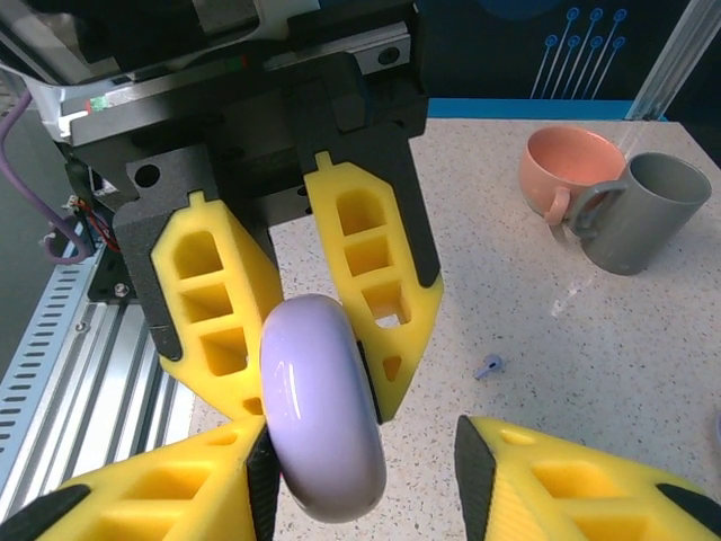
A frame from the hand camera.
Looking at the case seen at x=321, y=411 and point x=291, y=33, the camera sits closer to the case seen at x=321, y=411.
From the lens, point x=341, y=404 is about 0.080 m away.
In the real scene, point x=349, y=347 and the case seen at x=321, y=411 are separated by 0.013 m, point to point.
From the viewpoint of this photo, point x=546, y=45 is 0.691 m away.
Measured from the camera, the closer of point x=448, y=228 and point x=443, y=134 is point x=448, y=228.
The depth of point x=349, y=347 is 0.086 m.
